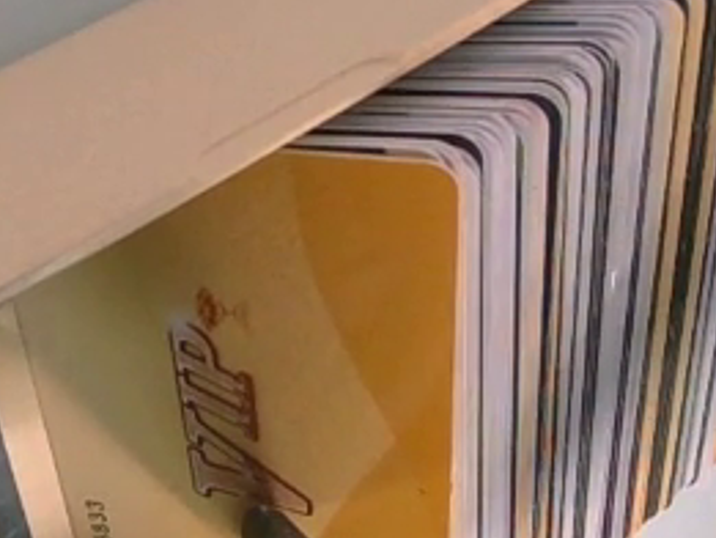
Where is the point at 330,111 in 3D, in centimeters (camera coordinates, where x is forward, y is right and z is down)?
(11.2, -0.3, -1.4)

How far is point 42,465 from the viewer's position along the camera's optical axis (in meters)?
0.153

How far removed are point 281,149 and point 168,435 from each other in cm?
4.5

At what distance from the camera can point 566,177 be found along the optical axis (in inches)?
5.21

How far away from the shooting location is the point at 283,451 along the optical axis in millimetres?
141

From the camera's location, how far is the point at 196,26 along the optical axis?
0.422 feet

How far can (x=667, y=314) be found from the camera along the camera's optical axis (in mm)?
164

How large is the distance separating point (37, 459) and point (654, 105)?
8.6 cm

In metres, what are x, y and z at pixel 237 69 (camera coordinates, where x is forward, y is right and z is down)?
(0.118, -0.012, -0.019)

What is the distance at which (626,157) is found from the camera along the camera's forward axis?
0.462ft

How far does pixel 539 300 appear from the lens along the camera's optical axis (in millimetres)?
139

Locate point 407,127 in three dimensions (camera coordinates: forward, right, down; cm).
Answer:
(12.0, 0.4, -1.4)

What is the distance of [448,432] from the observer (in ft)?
0.440

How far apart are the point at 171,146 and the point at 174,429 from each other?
0.049m

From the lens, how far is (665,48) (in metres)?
0.139
